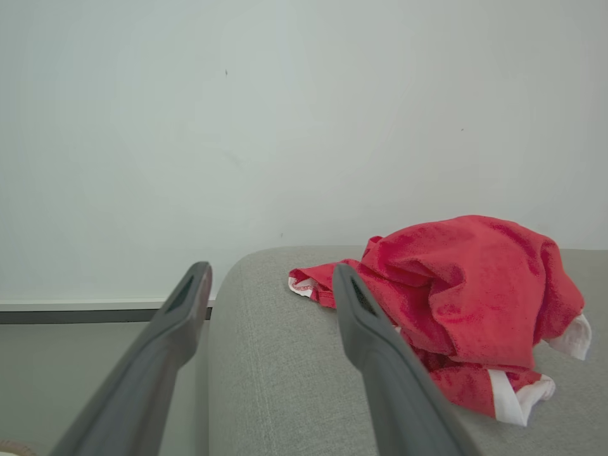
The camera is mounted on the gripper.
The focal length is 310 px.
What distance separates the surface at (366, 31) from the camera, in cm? roughly 63.0 cm
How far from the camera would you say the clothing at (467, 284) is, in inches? roughly 8.6 in
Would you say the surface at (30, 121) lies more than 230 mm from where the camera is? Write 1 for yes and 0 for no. 1
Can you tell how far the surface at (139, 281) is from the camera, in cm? roughly 70.7 cm
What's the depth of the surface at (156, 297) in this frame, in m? roughly 0.735 m
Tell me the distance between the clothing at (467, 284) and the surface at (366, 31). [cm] roughly 58.6 cm
